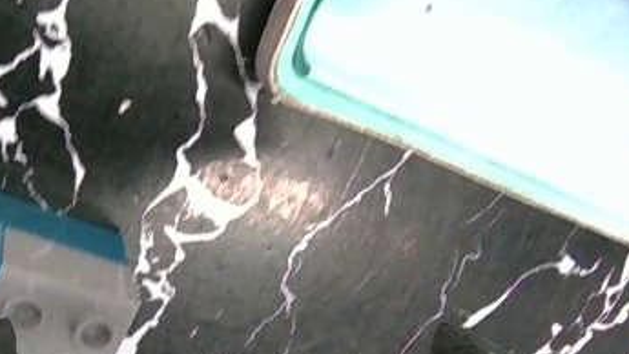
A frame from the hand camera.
[request] How far would the fingers have to move in a straight line to touch the light blue cloth at x=536, y=52? (Unit: m)
[reply] 0.116
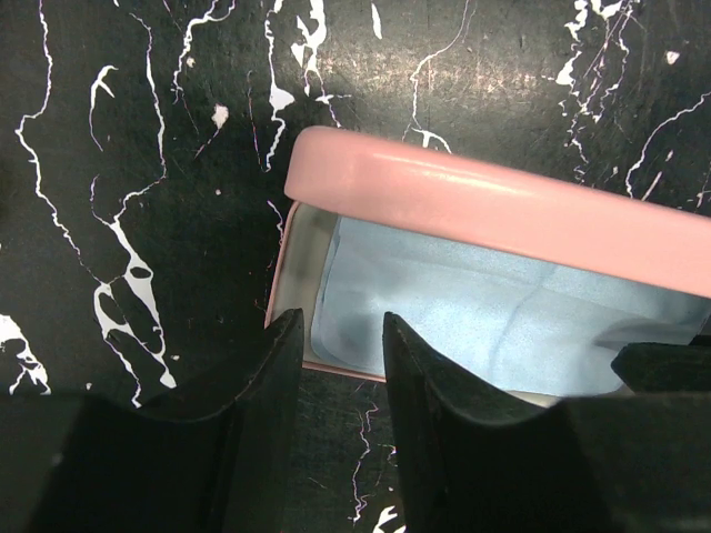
[request] How far would the fingers have to move in a straight line to touch the soft light blue cloth at x=444, y=311? (Unit: m)
[reply] 0.043
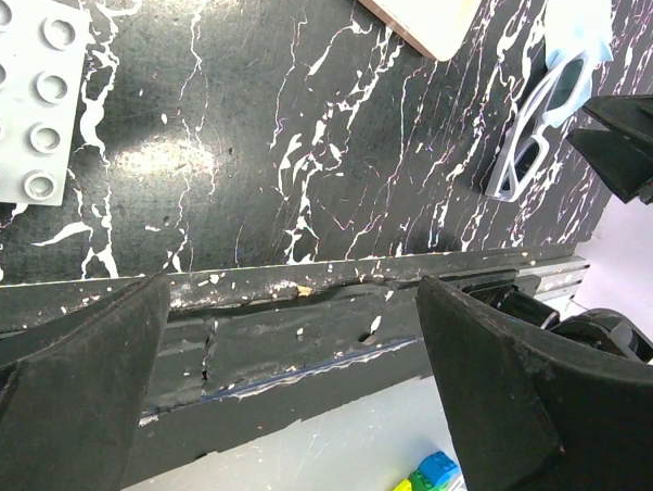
[request] How far would the fingers have to move in a straight line to touch the sunglasses at x=539, y=133? (Unit: m)
[reply] 0.339
